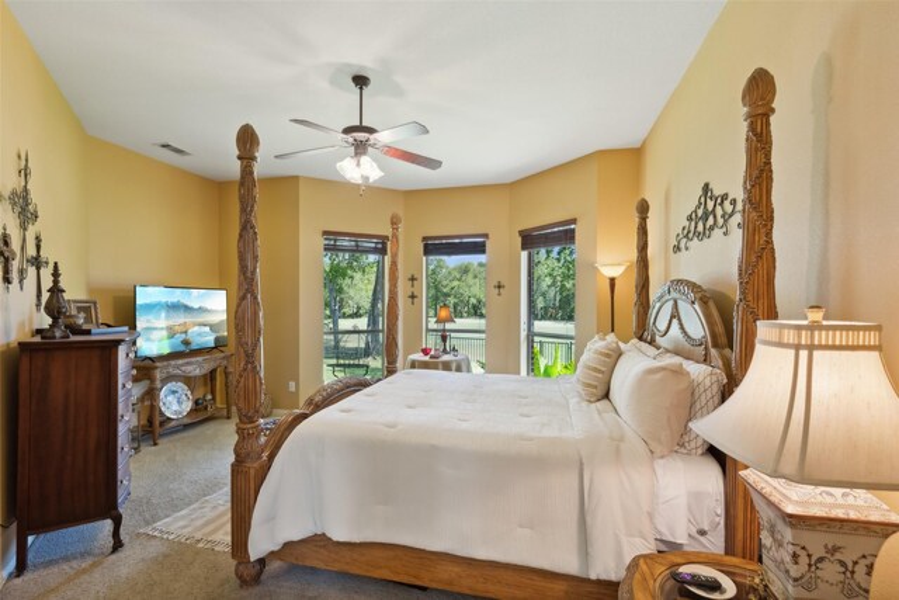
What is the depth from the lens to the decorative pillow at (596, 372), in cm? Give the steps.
Edges: (609, 333), (586, 401)
Physical size across the line of sight: about 42.1 cm
Size in the image = sqrt((609 - 586)^2 + (401 - 333)^2) = 72 px
Focal length: about 430 px
Distance from the camera = focal length * physical size / size in the image = 430 * 42.1 / 72 = 251.4 cm
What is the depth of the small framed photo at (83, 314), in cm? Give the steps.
Edges: (68, 313), (99, 313)
Physical size across the line of sight: about 25.3 cm
Size in the image = 99 - 68 = 31 px
Distance from the camera = focal length * physical size / size in the image = 430 * 25.3 / 31 = 350.9 cm
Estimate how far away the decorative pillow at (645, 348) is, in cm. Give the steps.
Edges: (629, 341), (661, 356)
Physical size across the line of sight: about 21.0 cm
Size in the image = sqrt((661 - 629)^2 + (356 - 341)^2) = 35 px
Distance from the camera = focal length * physical size / size in the image = 430 * 21.0 / 35 = 258.0 cm
